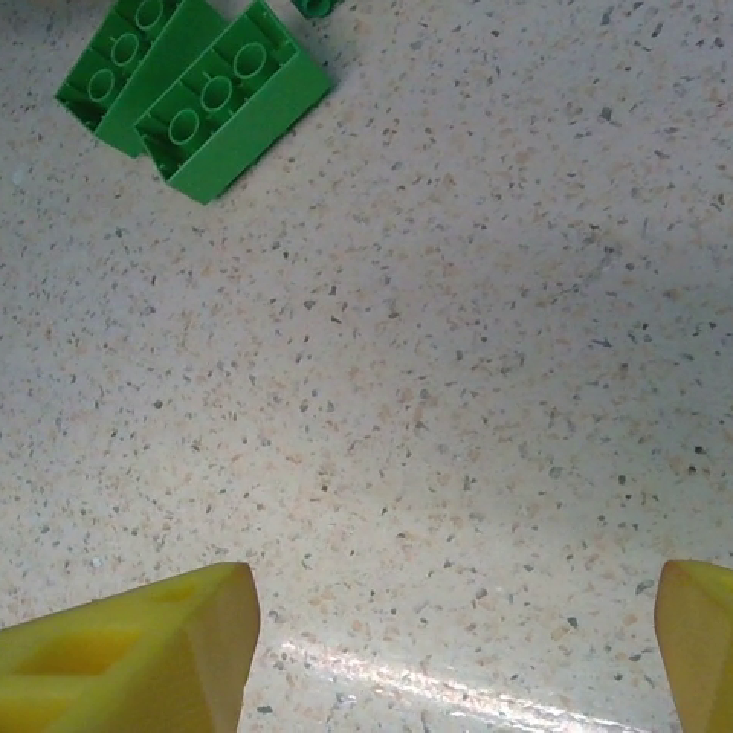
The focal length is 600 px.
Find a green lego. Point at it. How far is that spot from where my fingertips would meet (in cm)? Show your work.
Where the fingertips would meet: pixel (455, 594), depth ≈ 9.3 cm
Green lego: pixel (249, 87), depth ≈ 20.0 cm
Ahead = object depth − fingertip depth = 20.0 − 9.3 = 10.7 cm
Right of the fingertips ≈ -6.8 cm
Down from the fingertips ≈ -13.1 cm
Total distance = √(ahead² + right² + down²) = √(10.7² + (-6.8)² + (-13.1)²) = 18.2 cm
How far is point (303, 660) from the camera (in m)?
0.184
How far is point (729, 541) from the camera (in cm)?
14.9
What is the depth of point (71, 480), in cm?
22.8
